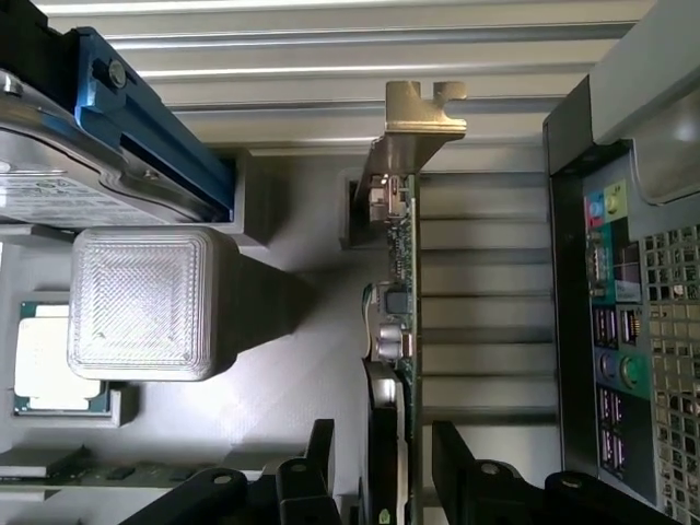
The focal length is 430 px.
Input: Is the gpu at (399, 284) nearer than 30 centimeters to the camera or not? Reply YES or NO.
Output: YES.
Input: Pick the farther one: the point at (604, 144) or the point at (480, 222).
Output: The point at (480, 222).
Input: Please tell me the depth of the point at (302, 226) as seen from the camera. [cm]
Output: 22.1 centimeters.
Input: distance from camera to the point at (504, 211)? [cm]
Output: 22.1 centimeters.
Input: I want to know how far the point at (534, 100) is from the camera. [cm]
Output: 22.5 centimeters.
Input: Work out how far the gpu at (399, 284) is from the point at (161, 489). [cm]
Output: 14.0 centimeters.
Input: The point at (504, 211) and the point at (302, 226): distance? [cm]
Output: 10.4 centimeters.
